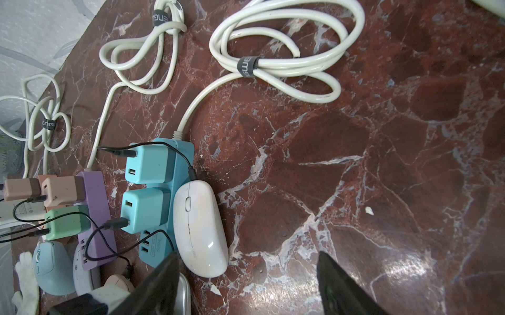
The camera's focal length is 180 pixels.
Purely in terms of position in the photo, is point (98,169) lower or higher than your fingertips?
In the photo, point (98,169) appears higher than the fingertips.

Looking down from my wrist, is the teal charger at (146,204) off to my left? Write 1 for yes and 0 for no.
1

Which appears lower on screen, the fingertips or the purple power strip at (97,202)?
The fingertips are lower in the image.

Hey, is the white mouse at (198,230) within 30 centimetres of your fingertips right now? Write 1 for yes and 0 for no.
1

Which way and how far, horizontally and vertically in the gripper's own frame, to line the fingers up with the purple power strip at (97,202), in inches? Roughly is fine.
Shift 11 inches to the left and 5 inches down.

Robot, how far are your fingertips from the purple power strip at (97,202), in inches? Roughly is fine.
Roughly 14 inches.

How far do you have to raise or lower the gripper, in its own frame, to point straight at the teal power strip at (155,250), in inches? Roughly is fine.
The TCP, moving up or down in the gripper's own frame to center on the teal power strip at (155,250), needs to go 5 inches down.

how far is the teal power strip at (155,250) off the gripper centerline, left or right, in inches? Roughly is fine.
From here, 5 inches to the left.

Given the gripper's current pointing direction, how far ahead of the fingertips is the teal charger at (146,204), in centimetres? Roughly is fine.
About 9 centimetres along the axis.

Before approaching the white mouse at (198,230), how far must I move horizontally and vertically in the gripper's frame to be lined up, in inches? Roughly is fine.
The alignment correction needed for the white mouse at (198,230) in the gripper's frame is 2 inches to the left and 3 inches down.

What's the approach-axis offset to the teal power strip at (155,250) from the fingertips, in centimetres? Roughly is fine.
Roughly 10 centimetres.

